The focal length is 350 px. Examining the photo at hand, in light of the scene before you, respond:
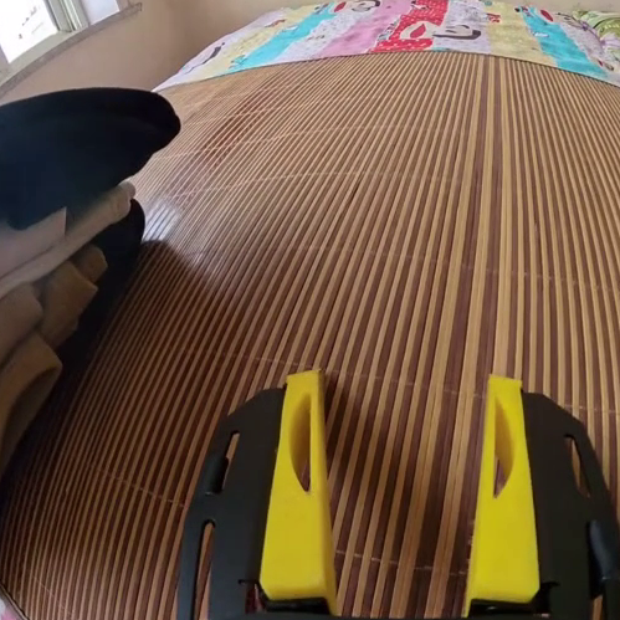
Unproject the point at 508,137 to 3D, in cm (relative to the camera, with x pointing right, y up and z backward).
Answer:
(16.6, 16.6, -26.8)

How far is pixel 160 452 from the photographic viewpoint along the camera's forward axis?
0.562 ft

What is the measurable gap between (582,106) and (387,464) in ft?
1.504

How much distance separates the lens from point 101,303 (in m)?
0.242

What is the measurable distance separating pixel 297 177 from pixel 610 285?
0.805 ft

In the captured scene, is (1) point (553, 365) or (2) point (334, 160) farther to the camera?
(2) point (334, 160)

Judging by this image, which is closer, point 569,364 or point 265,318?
point 569,364

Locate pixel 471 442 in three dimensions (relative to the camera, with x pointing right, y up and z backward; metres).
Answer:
(0.065, -0.054, -0.125)

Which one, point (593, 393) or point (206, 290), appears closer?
point (593, 393)

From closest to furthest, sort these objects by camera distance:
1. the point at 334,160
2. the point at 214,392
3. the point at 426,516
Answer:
the point at 426,516, the point at 214,392, the point at 334,160

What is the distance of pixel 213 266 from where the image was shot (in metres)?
0.247

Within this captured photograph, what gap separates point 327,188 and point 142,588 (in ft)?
0.914

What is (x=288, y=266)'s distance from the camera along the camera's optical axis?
22.4cm

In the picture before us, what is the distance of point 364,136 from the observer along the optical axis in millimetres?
309

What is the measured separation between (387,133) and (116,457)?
324mm

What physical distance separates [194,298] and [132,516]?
13.5 cm

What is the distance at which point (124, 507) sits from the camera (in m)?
0.159

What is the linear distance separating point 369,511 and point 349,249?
152 mm

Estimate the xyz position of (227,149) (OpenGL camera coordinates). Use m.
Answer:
(-0.093, 0.169, -0.362)

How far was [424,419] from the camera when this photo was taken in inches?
5.44

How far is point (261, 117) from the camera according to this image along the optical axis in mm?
398

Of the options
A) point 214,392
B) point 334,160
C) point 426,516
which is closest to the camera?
point 426,516

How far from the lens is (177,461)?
0.164 m
